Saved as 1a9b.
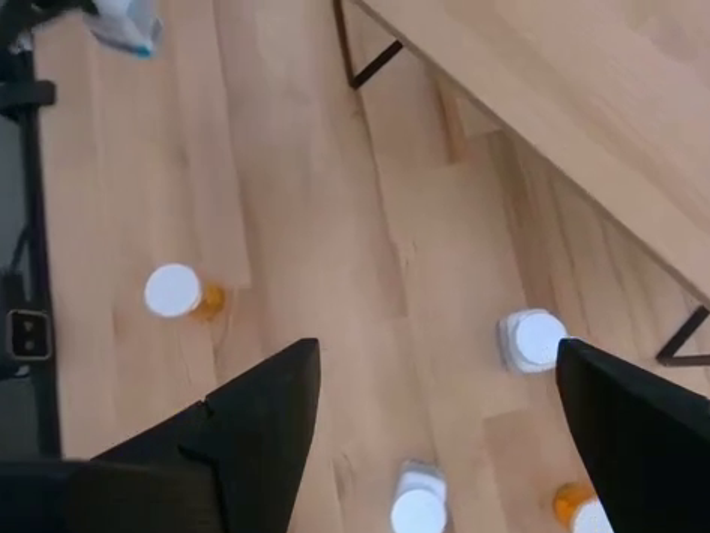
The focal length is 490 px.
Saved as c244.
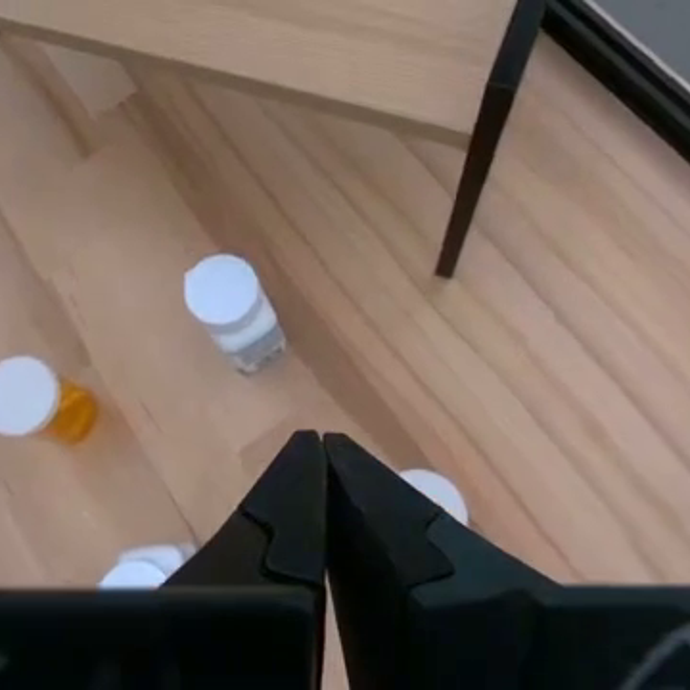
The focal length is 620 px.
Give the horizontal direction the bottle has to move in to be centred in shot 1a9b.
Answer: right
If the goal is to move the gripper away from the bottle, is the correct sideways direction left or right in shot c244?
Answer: right
